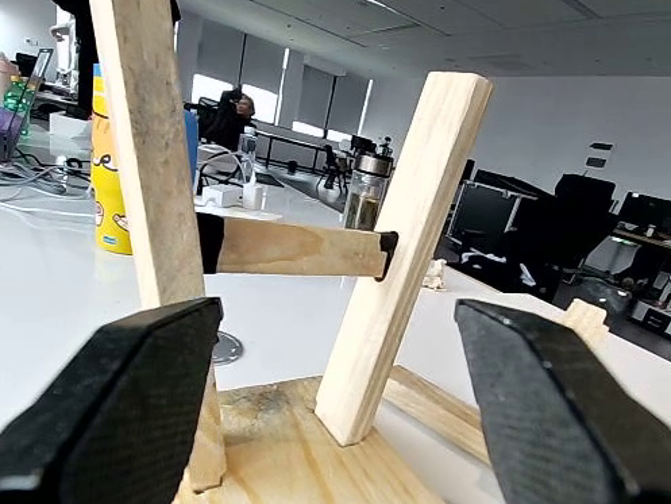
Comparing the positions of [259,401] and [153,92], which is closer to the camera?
[153,92]

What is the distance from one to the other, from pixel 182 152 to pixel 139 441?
0.109 meters

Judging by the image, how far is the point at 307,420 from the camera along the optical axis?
24.1cm

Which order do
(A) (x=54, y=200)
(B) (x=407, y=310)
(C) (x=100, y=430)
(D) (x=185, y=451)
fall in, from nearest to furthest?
(C) (x=100, y=430) < (D) (x=185, y=451) < (B) (x=407, y=310) < (A) (x=54, y=200)

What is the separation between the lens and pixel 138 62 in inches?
5.26

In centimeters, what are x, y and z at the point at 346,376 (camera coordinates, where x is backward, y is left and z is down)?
(-23.4, -0.6, 7.3)

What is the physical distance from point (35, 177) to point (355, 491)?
81.3 cm

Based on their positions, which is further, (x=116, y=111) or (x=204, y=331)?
(x=116, y=111)

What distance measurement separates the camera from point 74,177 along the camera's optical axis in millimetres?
849

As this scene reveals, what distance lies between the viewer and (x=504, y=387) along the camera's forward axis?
0.073m

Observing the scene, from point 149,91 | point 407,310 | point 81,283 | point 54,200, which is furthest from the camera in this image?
point 54,200

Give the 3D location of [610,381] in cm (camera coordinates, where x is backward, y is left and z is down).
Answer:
(-6.0, -4.1, 1.9)

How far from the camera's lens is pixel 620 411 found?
0.180 ft

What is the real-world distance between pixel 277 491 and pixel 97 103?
1.542 feet

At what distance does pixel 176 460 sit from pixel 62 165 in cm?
100.9

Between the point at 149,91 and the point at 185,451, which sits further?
the point at 149,91

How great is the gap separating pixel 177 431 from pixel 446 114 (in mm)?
205

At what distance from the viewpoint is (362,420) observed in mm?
228

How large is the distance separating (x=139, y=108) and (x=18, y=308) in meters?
0.302

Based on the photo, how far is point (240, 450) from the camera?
0.679 ft

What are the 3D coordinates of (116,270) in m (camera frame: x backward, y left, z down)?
(-0.463, 0.248, 0.022)

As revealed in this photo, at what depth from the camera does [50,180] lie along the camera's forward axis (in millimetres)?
777

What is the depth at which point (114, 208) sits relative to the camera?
0.501 meters
